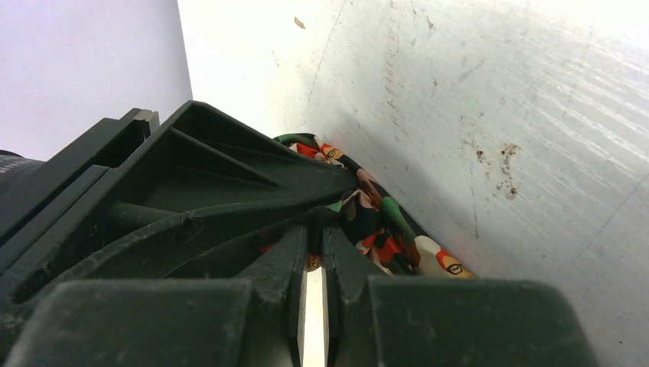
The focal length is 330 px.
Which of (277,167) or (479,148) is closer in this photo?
(479,148)

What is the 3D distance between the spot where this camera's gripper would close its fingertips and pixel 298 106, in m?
0.08

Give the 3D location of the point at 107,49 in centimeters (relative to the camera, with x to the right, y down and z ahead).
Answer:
(-33.7, -21.0, 51.5)

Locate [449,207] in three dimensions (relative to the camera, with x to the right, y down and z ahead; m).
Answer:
(0.042, 0.008, 0.108)

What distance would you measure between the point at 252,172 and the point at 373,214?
5.1 centimetres

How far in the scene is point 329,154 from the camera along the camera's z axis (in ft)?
0.54

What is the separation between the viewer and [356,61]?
0.439 ft

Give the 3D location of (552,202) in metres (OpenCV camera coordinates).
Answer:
(0.055, 0.005, 0.079)

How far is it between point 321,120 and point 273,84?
2.59 inches

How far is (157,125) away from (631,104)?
5.79 inches

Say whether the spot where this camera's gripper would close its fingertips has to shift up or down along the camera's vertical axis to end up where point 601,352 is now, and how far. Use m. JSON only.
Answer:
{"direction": "down", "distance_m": 0.021}

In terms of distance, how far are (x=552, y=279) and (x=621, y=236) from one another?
20mm

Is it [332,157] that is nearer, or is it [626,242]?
[626,242]

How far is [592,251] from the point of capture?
0.07 m

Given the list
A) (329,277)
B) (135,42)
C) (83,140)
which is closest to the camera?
(329,277)

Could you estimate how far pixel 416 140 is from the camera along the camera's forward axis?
0.375ft

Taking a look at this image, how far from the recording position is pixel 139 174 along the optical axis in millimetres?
106

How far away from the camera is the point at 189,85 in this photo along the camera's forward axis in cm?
61.0

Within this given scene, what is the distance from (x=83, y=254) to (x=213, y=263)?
6.2cm

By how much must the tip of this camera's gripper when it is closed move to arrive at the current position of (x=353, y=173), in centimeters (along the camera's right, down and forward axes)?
(1.7, -2.3, 0.1)

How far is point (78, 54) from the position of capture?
1.644 ft

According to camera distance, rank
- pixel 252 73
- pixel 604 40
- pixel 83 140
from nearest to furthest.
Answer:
pixel 604 40 → pixel 83 140 → pixel 252 73

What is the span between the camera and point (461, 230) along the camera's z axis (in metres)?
0.11

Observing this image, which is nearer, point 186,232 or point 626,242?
point 626,242

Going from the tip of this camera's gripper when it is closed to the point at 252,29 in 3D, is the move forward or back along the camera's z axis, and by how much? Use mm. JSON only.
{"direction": "forward", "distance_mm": 82}

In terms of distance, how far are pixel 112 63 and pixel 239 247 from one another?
1.752 feet

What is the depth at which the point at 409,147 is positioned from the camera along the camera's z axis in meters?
0.12
